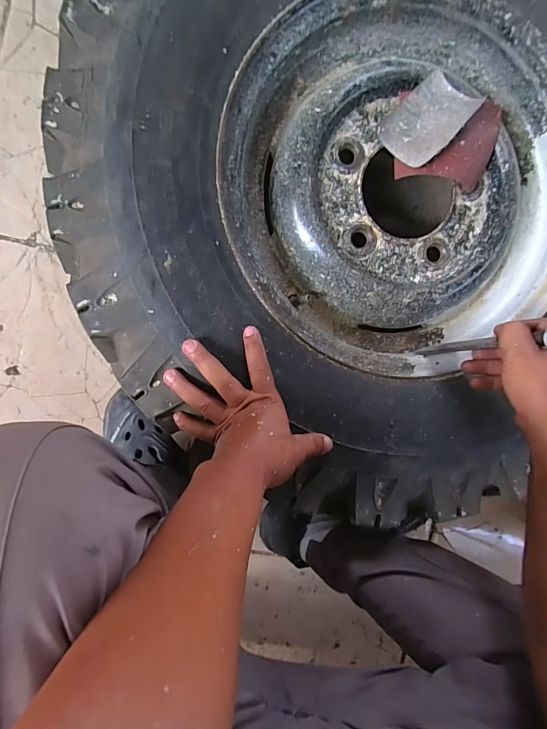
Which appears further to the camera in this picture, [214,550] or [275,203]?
[275,203]

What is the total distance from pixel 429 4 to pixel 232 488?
565 mm

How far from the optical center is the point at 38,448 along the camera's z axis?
0.183 metres

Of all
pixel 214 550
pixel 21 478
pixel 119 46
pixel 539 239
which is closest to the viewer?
pixel 21 478

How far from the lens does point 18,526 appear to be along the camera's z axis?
15.1 centimetres

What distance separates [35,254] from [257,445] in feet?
1.511

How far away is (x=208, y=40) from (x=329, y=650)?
85.6cm

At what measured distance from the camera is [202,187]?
376 millimetres

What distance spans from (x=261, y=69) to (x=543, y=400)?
0.432 m

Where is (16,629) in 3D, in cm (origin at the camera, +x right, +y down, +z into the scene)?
(-9.9, 10.3, 14.5)

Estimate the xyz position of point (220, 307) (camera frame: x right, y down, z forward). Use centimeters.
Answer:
(-5.3, -5.7, 37.3)

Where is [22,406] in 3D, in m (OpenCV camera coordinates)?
(-0.366, 0.061, 0.545)

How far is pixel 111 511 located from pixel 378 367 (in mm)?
332

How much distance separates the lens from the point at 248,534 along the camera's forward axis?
0.242 m

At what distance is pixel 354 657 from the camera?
637mm

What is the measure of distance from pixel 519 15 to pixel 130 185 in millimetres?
482

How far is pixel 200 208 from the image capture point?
1.228ft

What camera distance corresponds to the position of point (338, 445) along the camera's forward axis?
1.290ft

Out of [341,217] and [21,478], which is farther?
[341,217]

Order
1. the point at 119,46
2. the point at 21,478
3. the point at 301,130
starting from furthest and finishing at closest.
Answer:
the point at 301,130
the point at 119,46
the point at 21,478

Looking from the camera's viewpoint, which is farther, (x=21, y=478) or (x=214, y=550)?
(x=214, y=550)

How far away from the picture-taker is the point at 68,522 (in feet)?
0.536

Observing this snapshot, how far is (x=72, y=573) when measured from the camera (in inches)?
6.22
